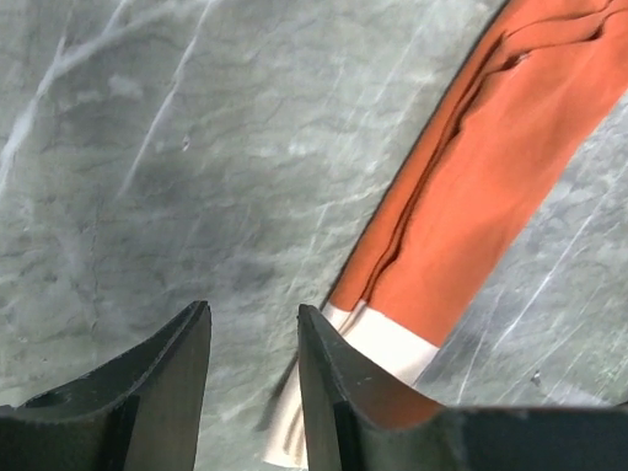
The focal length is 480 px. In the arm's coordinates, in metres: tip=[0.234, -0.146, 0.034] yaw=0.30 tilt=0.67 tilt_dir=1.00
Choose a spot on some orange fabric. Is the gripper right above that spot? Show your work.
Orange fabric: pixel (581, 26)
Where the gripper would land: (217, 277)
Gap right in the image: about 0.152 m
Gap up in the image: about 0.080 m
Image right, in the arm's axes = (cos(yaw), sin(yaw)) = (cos(0.30), sin(0.30)) = (0.955, 0.296)
Image up, in the arm's axes = (-sin(yaw), cos(yaw)) = (-0.296, 0.955)
Move = gap right * image right + gap up * image up = 0.152 * (0.955, 0.296) + 0.080 * (-0.296, 0.955) = (0.121, 0.121) m
New position = tip + move = (0.234, -0.146) + (0.121, 0.121) = (0.355, -0.025) m
Distance to move = sqrt(0.121^2 + 0.121^2) = 0.171 m
Lined up (within 0.02 m)? 0.171 >= 0.02, so no
